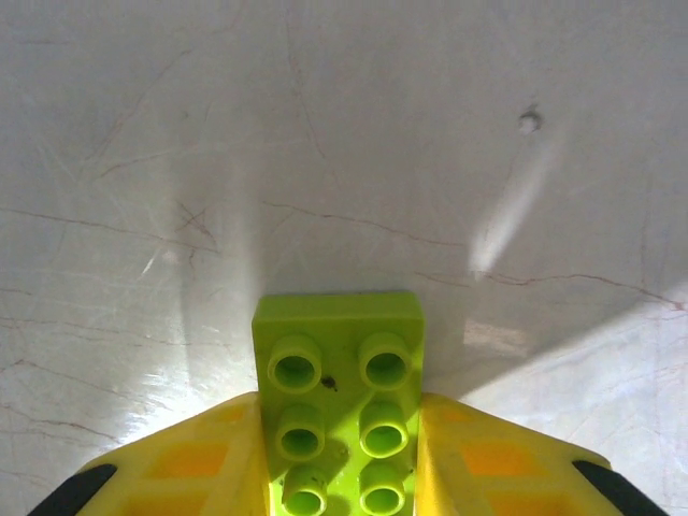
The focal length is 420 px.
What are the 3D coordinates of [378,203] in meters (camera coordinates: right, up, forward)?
(0.008, 0.010, 0.079)

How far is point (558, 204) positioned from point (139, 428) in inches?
3.97

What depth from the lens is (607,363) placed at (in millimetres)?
94

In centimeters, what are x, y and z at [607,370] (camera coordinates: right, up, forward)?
(6.1, -2.5, 9.5)

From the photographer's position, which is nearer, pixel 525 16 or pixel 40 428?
pixel 525 16

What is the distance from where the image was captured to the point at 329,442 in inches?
3.37

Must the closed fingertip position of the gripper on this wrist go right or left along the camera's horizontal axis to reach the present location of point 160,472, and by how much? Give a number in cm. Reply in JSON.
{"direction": "left", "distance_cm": 2.8}

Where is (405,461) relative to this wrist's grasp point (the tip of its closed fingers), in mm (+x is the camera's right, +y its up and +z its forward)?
(13, -6, -7)

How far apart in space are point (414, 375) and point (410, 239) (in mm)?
26

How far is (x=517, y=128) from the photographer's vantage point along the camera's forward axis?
0.247 ft

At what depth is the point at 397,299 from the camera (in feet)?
0.271

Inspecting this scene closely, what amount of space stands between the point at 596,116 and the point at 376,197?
0.137ft

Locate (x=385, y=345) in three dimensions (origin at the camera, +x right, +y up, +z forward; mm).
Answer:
(8, -15, 75)

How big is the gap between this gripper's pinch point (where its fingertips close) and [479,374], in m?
0.032

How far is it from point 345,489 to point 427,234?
2.24 inches

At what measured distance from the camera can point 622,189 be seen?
0.263 feet

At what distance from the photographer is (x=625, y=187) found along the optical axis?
8.0 centimetres

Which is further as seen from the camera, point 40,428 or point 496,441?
point 40,428

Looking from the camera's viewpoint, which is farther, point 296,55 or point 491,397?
point 491,397

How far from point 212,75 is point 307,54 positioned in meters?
0.016

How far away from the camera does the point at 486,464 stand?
0.230 feet

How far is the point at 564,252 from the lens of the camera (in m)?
0.084

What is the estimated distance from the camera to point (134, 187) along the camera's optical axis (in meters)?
0.076
